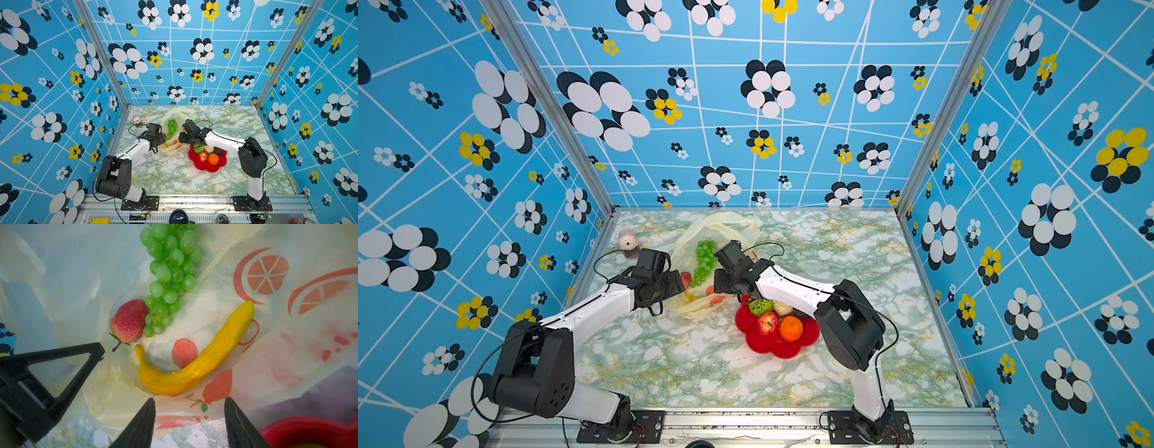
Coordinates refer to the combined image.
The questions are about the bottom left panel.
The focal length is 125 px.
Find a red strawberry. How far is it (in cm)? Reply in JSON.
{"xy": [129, 322], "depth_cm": 19.4}
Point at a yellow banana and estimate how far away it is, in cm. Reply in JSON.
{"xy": [203, 363], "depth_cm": 14.4}
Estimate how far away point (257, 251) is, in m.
0.16
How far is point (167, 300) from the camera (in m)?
0.16
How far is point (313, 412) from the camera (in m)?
0.13
